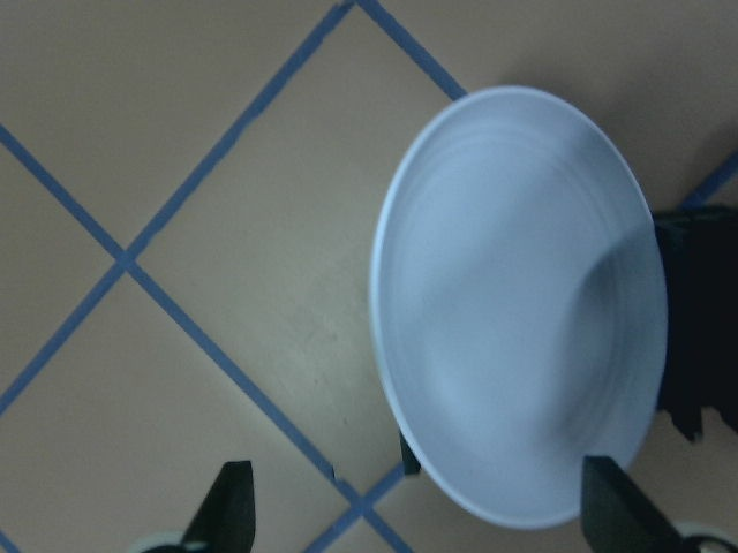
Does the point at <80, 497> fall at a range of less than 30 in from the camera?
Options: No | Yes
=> Yes
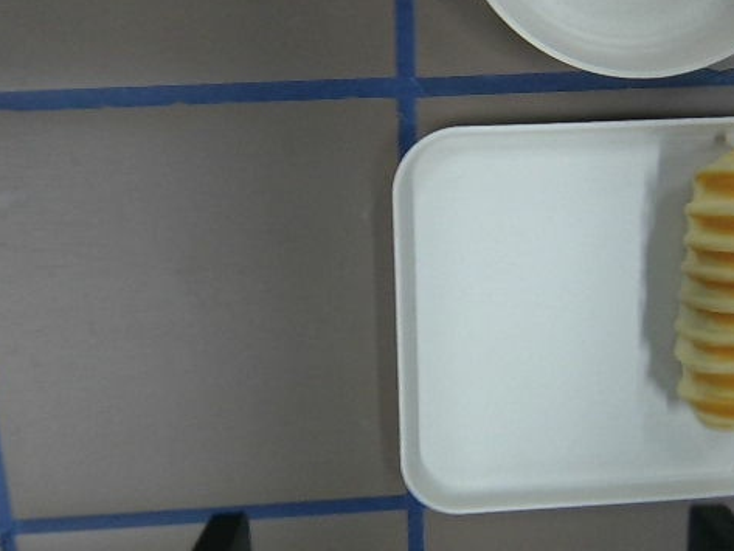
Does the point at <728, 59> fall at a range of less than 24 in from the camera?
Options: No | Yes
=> Yes
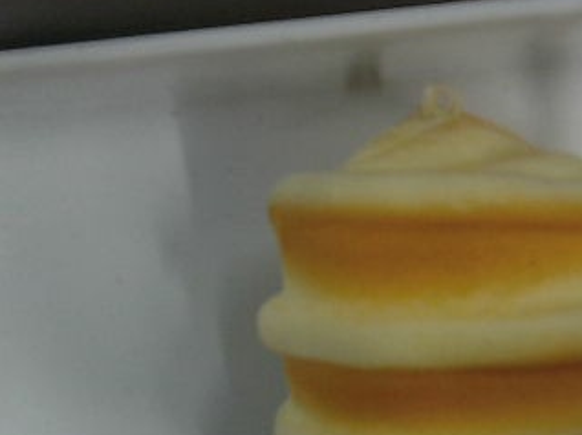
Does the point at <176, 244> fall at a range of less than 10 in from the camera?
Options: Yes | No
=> Yes
